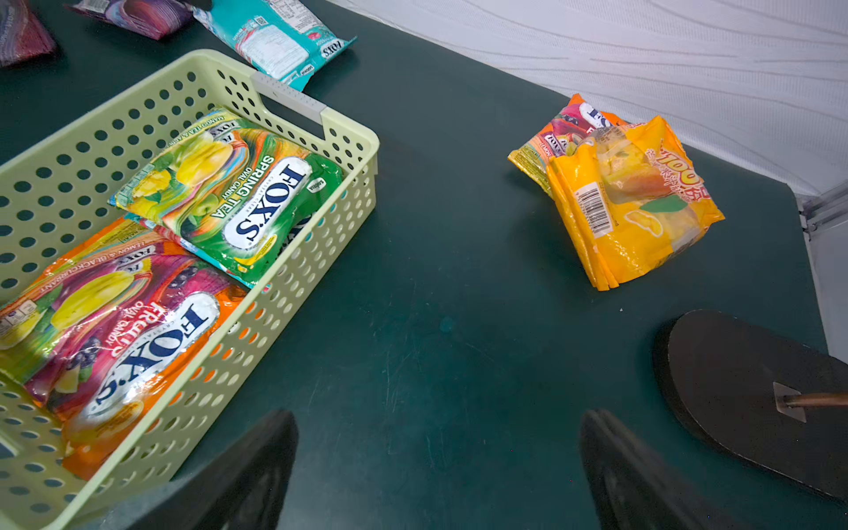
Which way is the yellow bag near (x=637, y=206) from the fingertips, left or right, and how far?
Best guess: 20.2 cm right.
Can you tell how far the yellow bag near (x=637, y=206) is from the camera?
Its depth is about 29.7 cm.
